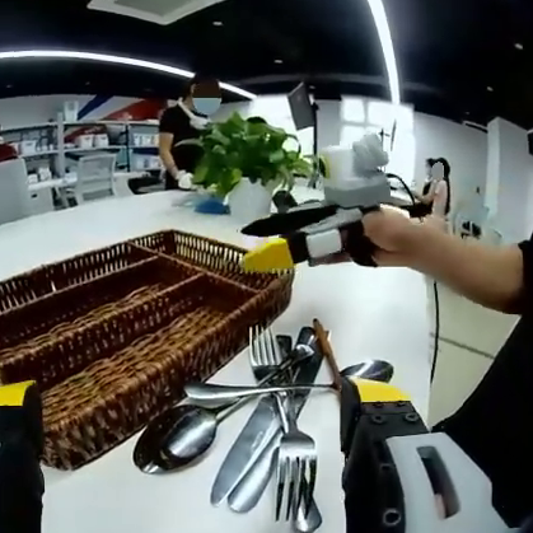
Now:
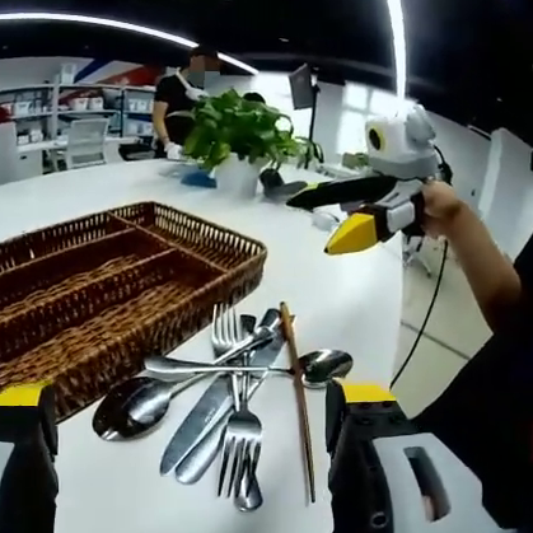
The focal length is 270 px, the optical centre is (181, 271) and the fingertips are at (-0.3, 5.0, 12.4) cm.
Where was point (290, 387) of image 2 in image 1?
[334, 402]
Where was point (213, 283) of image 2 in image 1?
[246, 304]
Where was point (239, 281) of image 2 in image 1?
[271, 302]
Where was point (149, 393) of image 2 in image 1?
[192, 421]
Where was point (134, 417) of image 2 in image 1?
[177, 448]
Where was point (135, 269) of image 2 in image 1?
[165, 295]
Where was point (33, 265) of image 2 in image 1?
[56, 296]
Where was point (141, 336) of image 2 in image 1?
[181, 363]
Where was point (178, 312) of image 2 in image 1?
[216, 336]
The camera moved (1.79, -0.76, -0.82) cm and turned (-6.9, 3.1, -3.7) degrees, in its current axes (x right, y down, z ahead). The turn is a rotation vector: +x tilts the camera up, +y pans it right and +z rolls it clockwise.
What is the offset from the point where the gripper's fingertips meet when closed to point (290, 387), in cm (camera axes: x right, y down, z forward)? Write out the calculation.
Same point in image 1: (334, 402)
Lens distortion: too large to triangulate
Estimated depth ≈ 21.6 cm
Right of the camera ≈ 9.9 cm
Down from the camera ≈ 10.6 cm
From the fingertips = (right, down, depth) − fingertips = (9.9, 10.6, 21.6) − (-0.3, 5.0, 12.4) = (10.2, 5.6, 9.2) cm
Between the fingers? no
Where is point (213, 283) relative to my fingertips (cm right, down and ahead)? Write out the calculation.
Same point in image 1: (246, 304)
Lens distortion: too large to triangulate
Estimated depth ≈ 26.2 cm
Right of the camera = (x − centre x) × depth ÷ focal length = (213 − 181) × 26.2 ÷ 270 = 3.1 cm
Down from the camera = (y − centre y) × depth ÷ focal length = (283 − 271) × 26.2 ÷ 270 = 1.2 cm
From the fingertips = (right, down, depth) − fingertips = (3.1, 1.2, 26.2) − (-0.3, 5.0, 12.4) = (3.4, -3.8, 13.8) cm
Between the fingers? no
